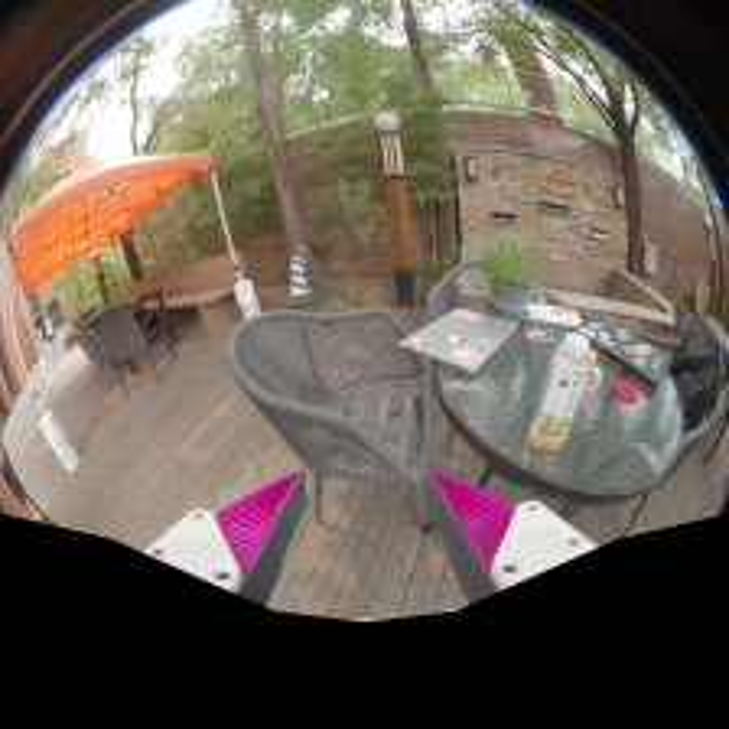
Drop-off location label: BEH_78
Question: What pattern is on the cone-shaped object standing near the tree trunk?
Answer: It has blue and yellow stripes.

Question: i need the depth for the point at pixel column 460, row 340
I need it in m.
Answer: 0.72

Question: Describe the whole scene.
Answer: A wooden patio is set among trees, with a wall behind it that has a section of stone cladding. A grey chair stands beside a round glass table with a bottle, a potted plant and some flat sticker-covered items on it. To the left, an orange canopy stands near more chairs and a bench, and two pink gripper fingers reach in from the bottom.

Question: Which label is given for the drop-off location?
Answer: BEH_78

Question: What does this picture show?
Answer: It shows an outdoor wooden deck with grey woven chairs, a round glass table holding a bottle, a potted plant and laptop-like items, and an orange canopy off to the left.

Question: What's the distance from my viewpoint to the spot at column 323, row 304? I need it in m.
Answer: 3.24

Question: Estimate the camera's range to the potted plant at pixel column 506, row 265. I need it in m.
Answer: 0.78

